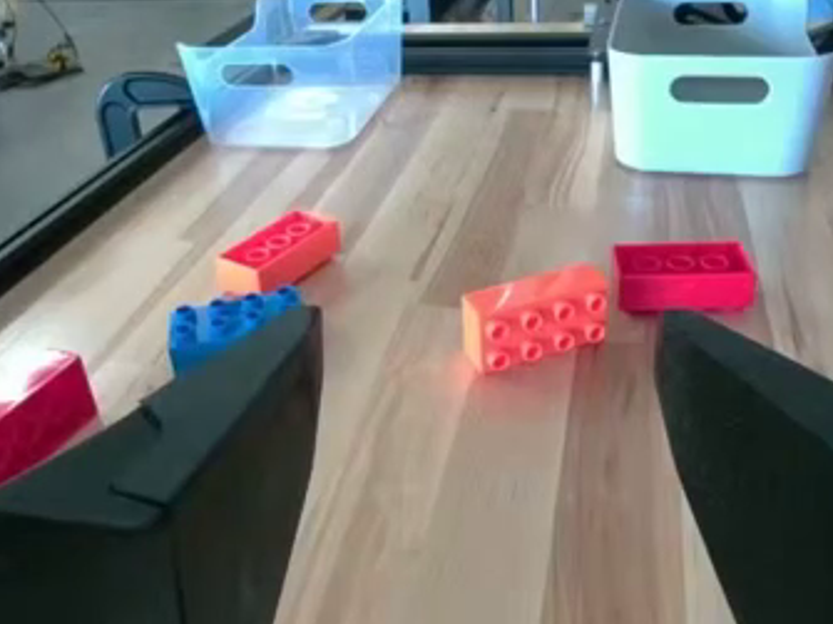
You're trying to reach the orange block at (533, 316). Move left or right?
right
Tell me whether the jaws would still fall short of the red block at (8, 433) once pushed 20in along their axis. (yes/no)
no
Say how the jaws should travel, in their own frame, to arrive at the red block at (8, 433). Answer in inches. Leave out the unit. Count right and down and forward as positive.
(-6.9, 5.3, 6.5)
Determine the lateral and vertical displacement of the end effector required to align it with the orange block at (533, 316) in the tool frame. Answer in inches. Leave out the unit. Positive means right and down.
(1.3, 4.4)
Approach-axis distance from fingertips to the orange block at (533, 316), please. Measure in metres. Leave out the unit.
0.223
